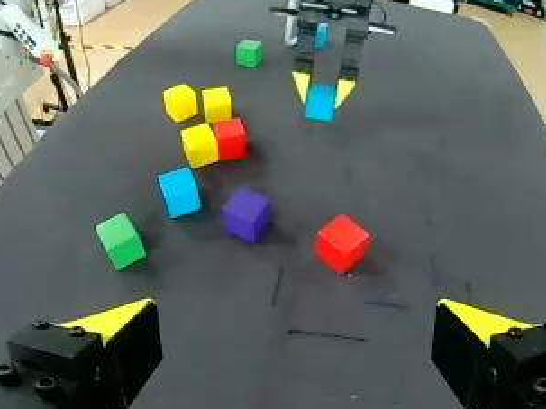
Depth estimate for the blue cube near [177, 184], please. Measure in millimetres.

321

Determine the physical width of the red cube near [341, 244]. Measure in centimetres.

4.0

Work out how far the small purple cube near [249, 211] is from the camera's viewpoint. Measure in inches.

12.0

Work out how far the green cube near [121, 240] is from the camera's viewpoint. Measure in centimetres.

27.0

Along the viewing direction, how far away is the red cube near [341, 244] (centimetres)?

29.0

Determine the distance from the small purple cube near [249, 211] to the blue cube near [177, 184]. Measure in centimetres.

7.3

